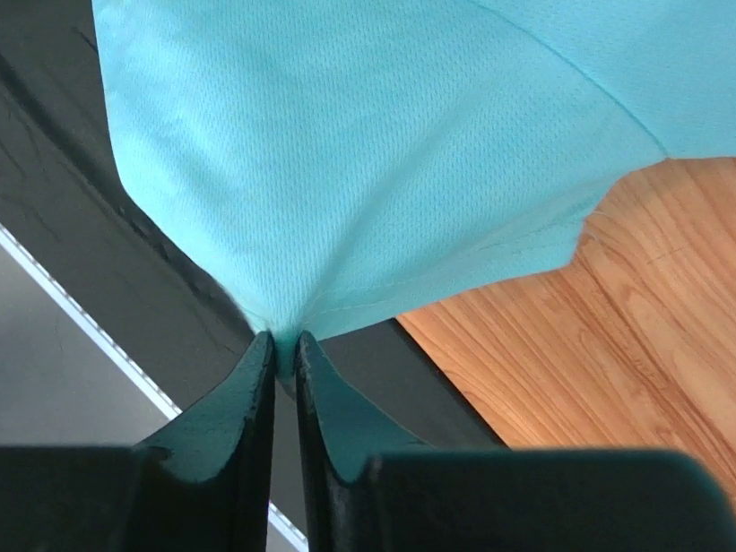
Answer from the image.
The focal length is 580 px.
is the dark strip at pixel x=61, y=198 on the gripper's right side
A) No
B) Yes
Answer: A
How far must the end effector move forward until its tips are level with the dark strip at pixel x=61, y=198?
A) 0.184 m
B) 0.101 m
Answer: B
